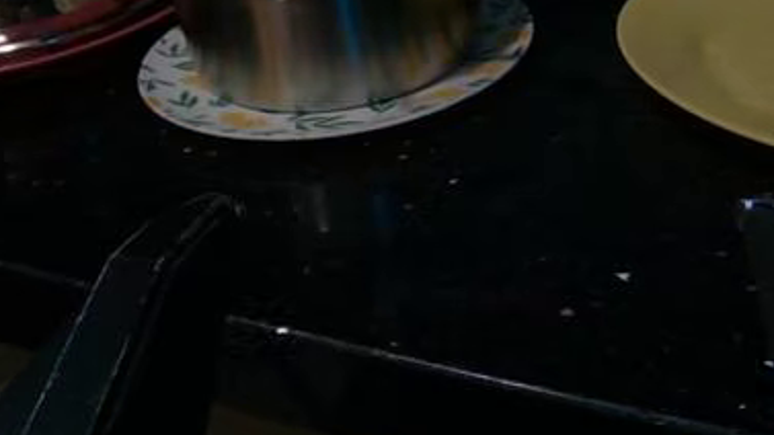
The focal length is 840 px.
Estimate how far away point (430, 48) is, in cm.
35.6
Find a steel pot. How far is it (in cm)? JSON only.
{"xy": [292, 31], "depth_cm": 33.4}
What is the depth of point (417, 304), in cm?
25.2
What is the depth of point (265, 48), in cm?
34.1
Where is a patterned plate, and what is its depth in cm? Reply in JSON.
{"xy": [173, 89], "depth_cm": 38.2}
